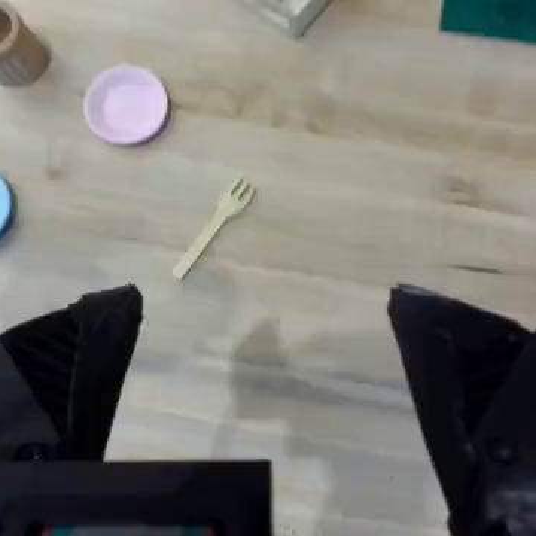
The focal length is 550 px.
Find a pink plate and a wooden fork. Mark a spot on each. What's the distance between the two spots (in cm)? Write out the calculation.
Pink plate: pixel (125, 104), depth: about 52.1 cm
Wooden fork: pixel (213, 230), depth: about 50.1 cm
Gap across the image: about 14.8 cm
Depth gap = 52.1 - 50.1 = 2.0 cm
Straight-line distance = sqrt(gap across the image^2 + depth gap^2) = sqrt(14.8^2 + 2.0^2) = 14.9 cm
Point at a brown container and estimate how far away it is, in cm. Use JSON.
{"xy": [3, 42], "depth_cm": 47.7}
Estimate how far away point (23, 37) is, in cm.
48.9
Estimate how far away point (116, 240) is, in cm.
50.6
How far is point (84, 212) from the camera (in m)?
0.51
